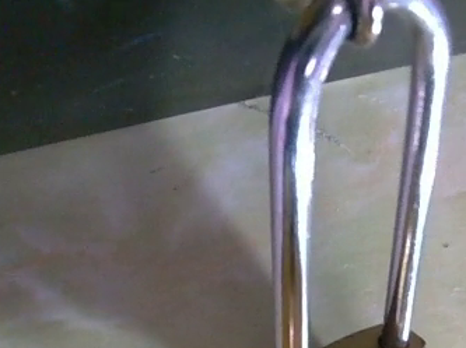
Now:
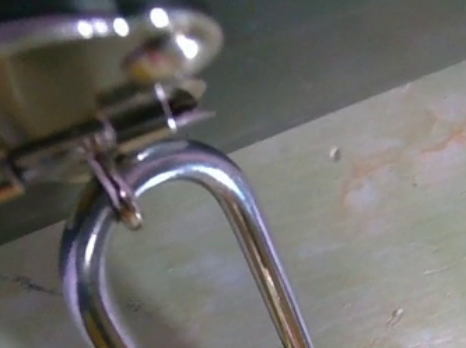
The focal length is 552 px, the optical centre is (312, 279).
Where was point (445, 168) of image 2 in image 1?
out of view
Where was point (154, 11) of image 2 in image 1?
out of view
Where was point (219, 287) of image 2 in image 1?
[406, 120]
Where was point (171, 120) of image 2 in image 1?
moved
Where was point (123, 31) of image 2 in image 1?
out of view
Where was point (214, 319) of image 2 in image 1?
[398, 153]
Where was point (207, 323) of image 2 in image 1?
[390, 156]
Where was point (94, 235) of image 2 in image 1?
moved
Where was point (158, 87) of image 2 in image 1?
out of view
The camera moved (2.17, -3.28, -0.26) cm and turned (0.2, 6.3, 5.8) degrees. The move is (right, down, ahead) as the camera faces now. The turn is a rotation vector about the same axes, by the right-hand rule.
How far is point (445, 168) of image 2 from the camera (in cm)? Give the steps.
Match in image 1: out of view, so can't triangulate
Depth: about 11.7 cm
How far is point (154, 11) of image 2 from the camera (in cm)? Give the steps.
Match in image 1: out of view, so can't triangulate
Depth: about 4.9 cm
